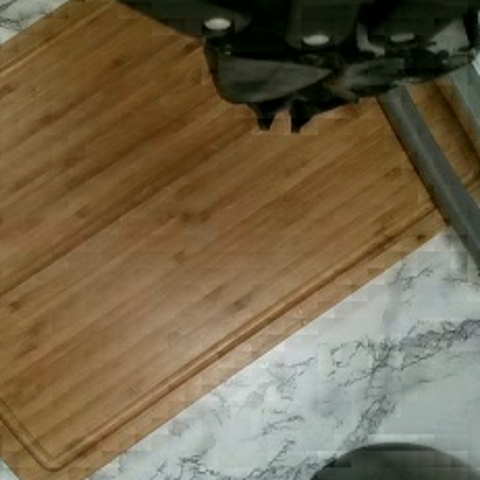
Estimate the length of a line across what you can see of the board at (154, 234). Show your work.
True size ≈ 28.9 cm
Endpoints: (16, 35), (244, 363)
Size in the image = sqrt((244 - 16)^2 + (363 - 35)^2) = 399 px
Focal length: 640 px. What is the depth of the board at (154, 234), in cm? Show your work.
Distance from the camera = focal length * true size / size in the image = 640 * 28.9 / 399 = 46.4 cm
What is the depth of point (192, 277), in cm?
45.1
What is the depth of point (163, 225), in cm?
45.7
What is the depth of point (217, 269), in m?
0.45
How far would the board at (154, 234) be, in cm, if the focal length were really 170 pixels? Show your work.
Distance from the camera = focal length * true size / size in the image = 170 * 28.9 / 399 = 12.3 cm
